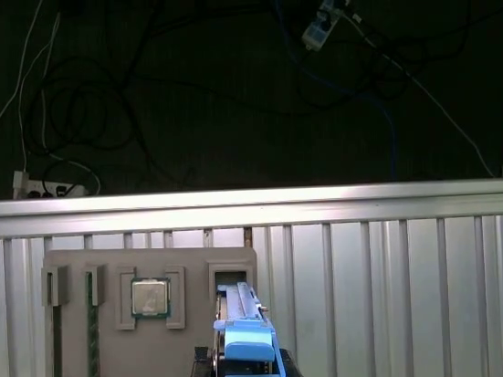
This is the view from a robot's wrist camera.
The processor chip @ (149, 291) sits 0.339 m from the camera.
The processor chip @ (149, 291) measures 0.034 m across.
